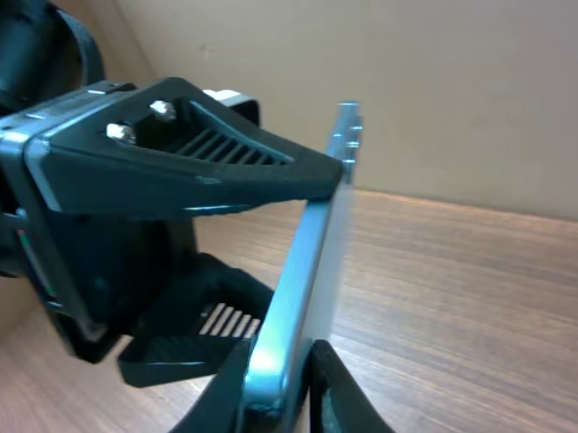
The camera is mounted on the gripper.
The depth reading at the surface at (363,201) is 610 millimeters.
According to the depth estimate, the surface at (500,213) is 499 millimeters from the camera.
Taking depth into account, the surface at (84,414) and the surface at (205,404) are 504 millimeters apart.
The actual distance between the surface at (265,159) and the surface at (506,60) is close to 371 millimeters.
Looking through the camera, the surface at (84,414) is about 460 millimeters away.
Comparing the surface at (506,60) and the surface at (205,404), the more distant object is the surface at (506,60).
